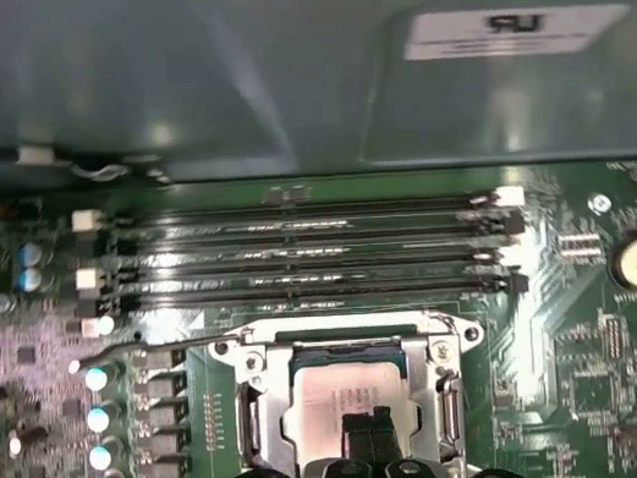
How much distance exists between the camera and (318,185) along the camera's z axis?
18.4 cm

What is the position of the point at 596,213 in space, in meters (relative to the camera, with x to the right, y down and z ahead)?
(0.106, -0.010, 0.180)

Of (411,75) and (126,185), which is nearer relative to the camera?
(411,75)

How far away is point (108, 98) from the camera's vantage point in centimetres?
10.0

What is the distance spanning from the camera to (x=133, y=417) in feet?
0.606

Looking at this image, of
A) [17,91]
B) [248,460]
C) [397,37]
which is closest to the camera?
[397,37]

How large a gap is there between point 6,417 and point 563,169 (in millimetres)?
232

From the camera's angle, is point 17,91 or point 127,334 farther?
point 127,334

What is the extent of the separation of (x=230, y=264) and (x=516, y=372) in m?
0.115

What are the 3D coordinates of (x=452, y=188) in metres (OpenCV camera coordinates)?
(0.051, -0.019, 0.180)

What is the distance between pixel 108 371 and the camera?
18.1 cm

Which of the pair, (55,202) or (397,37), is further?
(55,202)

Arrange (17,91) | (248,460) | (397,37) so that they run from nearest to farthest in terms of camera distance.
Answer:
(397,37) → (17,91) → (248,460)

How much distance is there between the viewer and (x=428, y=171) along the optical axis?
0.181 m

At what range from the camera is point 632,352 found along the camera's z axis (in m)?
0.178

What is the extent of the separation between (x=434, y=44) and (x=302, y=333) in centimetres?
12.6

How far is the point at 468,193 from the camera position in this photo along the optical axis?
17.9cm

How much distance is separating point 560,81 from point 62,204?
0.175 metres

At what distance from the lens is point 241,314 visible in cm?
18.4

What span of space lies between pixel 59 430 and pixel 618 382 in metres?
0.213

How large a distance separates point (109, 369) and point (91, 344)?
0.044 ft

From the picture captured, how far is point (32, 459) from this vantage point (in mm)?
186

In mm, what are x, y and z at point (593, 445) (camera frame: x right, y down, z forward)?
(104, 79, 177)
